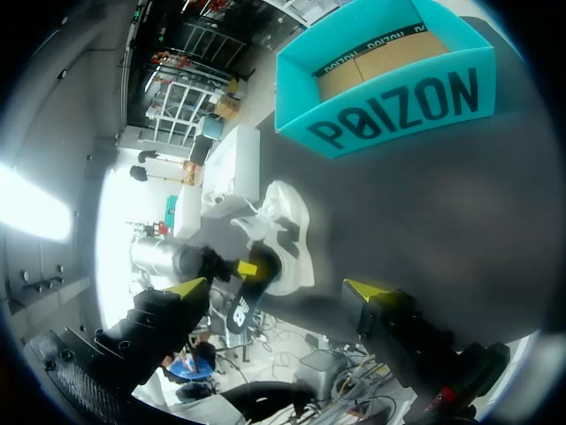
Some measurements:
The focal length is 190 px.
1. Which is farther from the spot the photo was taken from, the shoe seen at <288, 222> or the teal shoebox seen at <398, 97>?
The shoe.
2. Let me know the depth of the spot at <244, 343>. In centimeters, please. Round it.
183 cm.
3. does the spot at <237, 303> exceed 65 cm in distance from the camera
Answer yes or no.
No.
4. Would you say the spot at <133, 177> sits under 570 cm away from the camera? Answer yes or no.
Yes.
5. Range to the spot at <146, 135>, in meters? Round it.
3.76 m.
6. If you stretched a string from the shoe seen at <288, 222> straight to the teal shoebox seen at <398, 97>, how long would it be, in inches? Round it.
13 in.
